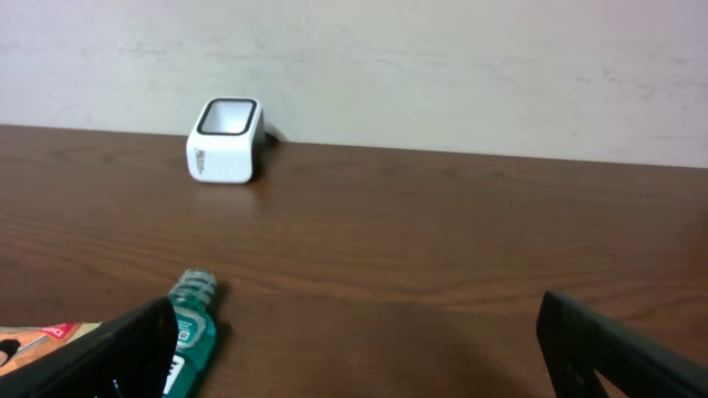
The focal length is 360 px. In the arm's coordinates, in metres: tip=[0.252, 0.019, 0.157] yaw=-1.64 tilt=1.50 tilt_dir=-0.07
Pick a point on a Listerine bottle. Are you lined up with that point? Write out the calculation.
Listerine bottle: pixel (190, 294)
Spot straight below the gripper: below the picture
Error right in the picture ≈ -0.126 m
Error up in the picture ≈ 0.143 m
Picture right, in the arm's axes = (cos(yaw), sin(yaw)) = (cos(-1.64), sin(-1.64)) = (-0.069, -0.998)
Picture up, in the arm's axes = (-sin(yaw), cos(yaw)) = (0.998, -0.069)
Move = error right × picture right + error up × picture up = -0.126 × (-0.069, -0.998) + 0.143 × (0.998, -0.069) = (0.151, 0.116) m
Target = tip + move = (0.252, 0.019) + (0.151, 0.116) = (0.403, 0.135) m
Distance to move = √(0.151² + 0.116²) = 0.190 m
Lined up (within 0.02 m)? 0.190 ≥ 0.02, so no
